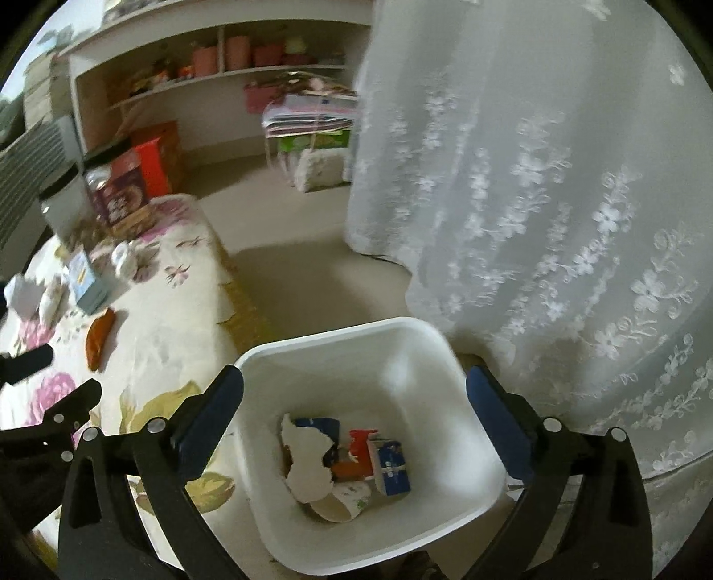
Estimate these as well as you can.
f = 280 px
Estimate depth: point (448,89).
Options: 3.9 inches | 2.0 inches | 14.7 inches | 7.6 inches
14.7 inches

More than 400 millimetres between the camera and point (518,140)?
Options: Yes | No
No

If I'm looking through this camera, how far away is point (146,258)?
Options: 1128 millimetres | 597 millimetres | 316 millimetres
316 millimetres

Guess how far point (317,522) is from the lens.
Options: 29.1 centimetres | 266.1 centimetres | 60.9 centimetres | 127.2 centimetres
29.1 centimetres

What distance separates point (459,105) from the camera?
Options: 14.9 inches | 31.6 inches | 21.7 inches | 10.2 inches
14.9 inches

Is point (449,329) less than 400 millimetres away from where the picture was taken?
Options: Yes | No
No

